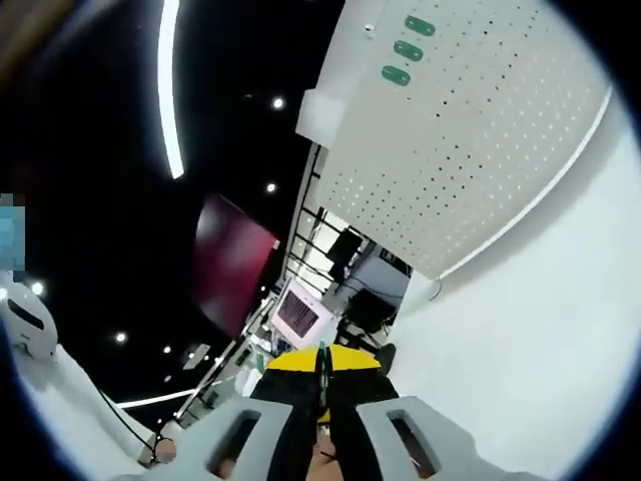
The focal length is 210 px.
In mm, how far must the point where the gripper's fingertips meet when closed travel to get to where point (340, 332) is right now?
600

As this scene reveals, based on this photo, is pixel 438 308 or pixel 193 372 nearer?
pixel 438 308

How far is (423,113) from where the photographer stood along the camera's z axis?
253mm

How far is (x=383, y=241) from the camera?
1.602 ft

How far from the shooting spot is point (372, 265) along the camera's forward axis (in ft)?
7.586

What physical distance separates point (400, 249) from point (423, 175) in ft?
0.642

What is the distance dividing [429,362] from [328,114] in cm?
289.5

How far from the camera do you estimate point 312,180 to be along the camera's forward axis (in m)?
4.172

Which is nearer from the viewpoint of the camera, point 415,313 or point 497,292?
point 497,292

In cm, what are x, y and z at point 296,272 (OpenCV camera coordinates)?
(-79.0, 71.7, 619.9)

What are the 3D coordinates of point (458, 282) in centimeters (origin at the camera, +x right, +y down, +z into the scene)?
(28.5, 7.3, 38.1)

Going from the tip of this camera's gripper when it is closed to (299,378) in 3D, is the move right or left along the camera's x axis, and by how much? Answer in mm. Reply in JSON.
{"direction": "left", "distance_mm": 21}

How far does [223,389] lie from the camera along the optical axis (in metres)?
4.572

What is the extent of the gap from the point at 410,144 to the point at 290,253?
5.795 metres

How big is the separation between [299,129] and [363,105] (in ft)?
9.596

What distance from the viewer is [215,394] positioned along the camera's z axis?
4504 mm

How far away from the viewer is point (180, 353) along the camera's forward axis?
3696mm

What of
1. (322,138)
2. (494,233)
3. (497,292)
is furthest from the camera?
(322,138)

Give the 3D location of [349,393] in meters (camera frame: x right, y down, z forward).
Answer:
(0.009, 0.052, 0.063)

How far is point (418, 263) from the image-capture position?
18.64 inches

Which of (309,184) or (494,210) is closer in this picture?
(494,210)

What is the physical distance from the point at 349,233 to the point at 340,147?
2.860 metres

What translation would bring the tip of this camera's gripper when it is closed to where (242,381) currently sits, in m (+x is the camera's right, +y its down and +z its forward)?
(-0.114, 0.114, 0.088)

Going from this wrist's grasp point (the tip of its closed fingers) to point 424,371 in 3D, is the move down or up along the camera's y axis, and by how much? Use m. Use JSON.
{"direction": "down", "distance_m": 0.164}

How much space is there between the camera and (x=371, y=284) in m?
2.453

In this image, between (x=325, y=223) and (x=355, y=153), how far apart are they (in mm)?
4548

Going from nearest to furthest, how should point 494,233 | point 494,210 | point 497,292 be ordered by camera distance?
point 497,292, point 494,210, point 494,233
